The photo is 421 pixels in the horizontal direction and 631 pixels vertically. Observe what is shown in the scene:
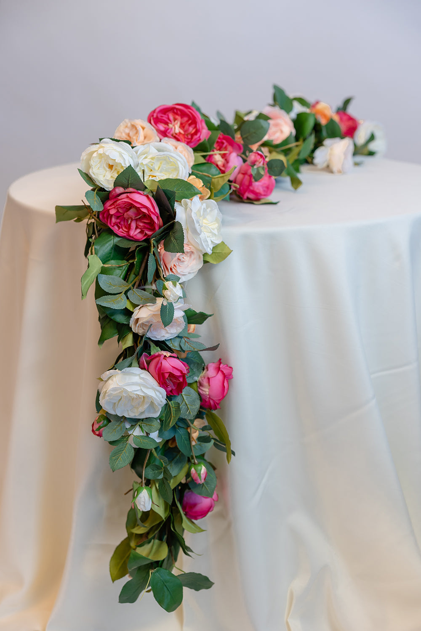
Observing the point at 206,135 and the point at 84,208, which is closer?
the point at 84,208

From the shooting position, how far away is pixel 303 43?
2.37m

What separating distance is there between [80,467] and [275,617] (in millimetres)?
455

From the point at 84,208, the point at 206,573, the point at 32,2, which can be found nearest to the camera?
the point at 84,208

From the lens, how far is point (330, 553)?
3.32 feet

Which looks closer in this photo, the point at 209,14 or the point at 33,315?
the point at 33,315

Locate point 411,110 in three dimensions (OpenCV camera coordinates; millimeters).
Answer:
(911, -930, 2447)

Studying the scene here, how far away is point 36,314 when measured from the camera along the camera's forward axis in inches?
40.0

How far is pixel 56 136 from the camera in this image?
244cm

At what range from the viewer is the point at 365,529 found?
99 centimetres

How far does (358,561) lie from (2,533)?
70 centimetres

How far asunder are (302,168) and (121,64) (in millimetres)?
1236

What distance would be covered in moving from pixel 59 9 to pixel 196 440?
2.13m

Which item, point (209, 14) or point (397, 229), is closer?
point (397, 229)

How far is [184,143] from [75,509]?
708 mm

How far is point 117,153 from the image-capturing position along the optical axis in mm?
784

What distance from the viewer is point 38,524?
109 cm

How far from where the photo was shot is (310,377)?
0.92 meters

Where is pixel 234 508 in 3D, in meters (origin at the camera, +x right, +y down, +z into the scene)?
(0.04, 0.34, 0.96)

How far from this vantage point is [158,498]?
890 millimetres

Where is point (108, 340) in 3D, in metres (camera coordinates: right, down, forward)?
(-0.18, 0.04, 0.94)

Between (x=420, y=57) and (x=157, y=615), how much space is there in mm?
2402

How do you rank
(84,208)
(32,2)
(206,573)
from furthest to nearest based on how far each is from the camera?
(32,2)
(206,573)
(84,208)
